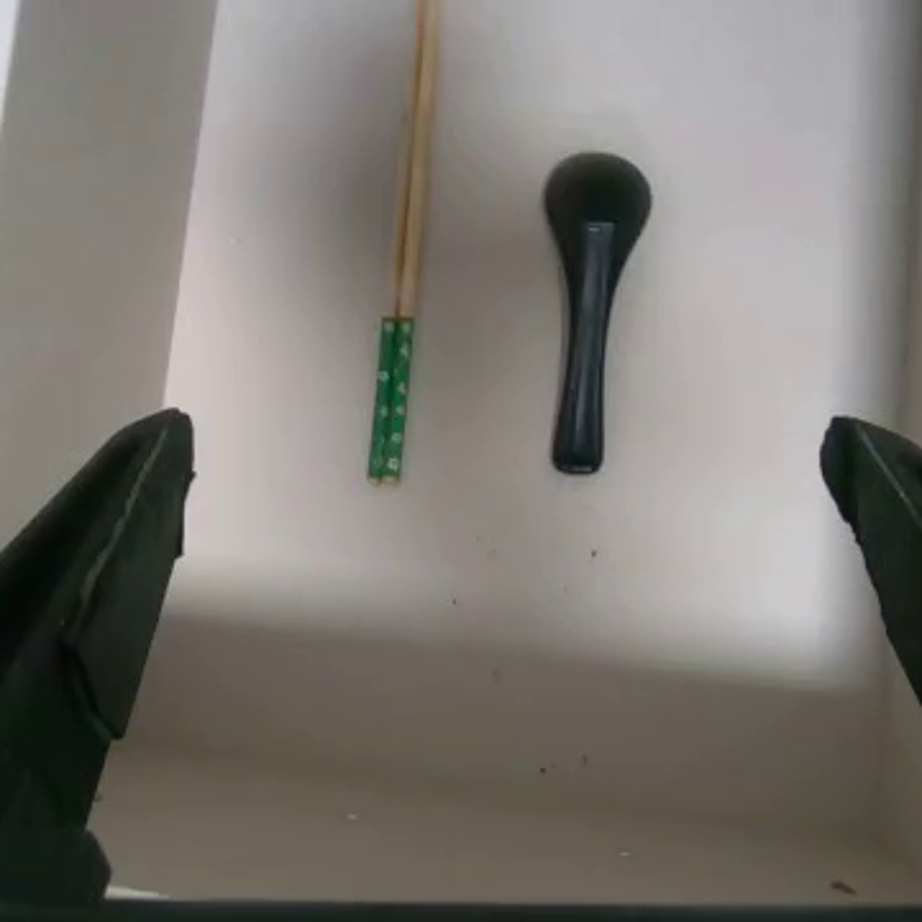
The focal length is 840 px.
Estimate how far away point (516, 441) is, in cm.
37.8
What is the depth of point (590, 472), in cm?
37.1
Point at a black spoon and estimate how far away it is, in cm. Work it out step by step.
Position in the image: (595, 195)
Edges: (596, 154), (596, 469)
Size in the image = 469 - 154 = 315 px
True size ≈ 14.0 cm
Distance from the camera = focal length * true size / size in the image = 840 * 14.0 / 315 = 37.3 cm
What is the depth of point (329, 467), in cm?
37.8
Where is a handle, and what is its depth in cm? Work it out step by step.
Position in the image: (577, 434)
Edges: (577, 473), (591, 225)
Size in the image = sqrt((591 - 577)^2 + (473 - 225)^2) = 248 px
True size ≈ 10.8 cm
Distance from the camera = focal length * true size / size in the image = 840 * 10.8 / 248 = 36.6 cm
